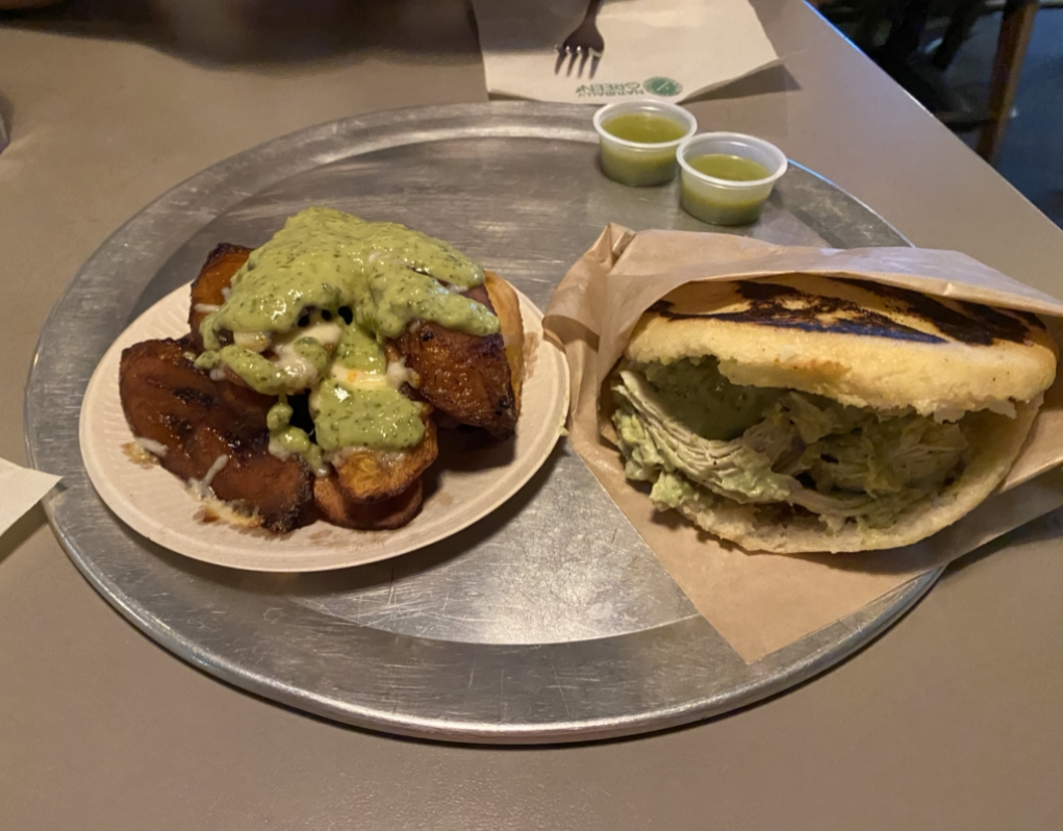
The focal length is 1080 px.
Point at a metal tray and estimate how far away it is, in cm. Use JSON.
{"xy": [516, 568], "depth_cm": 34.9}
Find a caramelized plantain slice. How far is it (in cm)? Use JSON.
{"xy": [211, 432], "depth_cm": 34.2}
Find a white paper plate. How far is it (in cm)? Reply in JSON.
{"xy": [321, 540], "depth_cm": 32.8}
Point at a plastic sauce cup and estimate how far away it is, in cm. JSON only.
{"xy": [727, 191], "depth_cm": 47.3}
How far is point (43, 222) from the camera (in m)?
0.493
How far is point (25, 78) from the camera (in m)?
0.611
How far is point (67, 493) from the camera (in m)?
0.358
